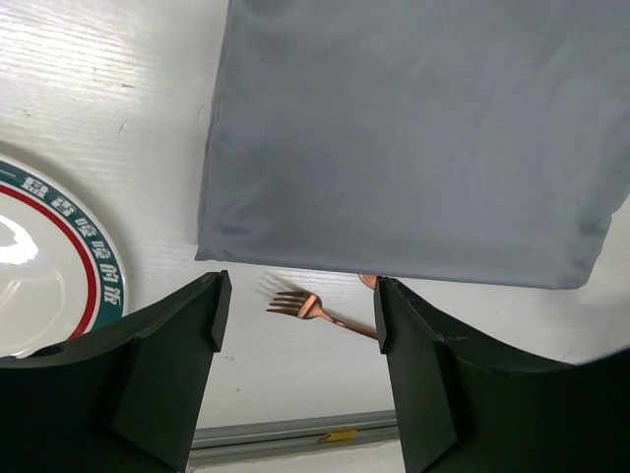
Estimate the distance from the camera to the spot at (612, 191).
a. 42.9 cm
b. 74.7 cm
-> a. 42.9 cm
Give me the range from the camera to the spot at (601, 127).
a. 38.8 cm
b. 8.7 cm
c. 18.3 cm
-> a. 38.8 cm
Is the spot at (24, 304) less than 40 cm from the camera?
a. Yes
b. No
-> a. Yes
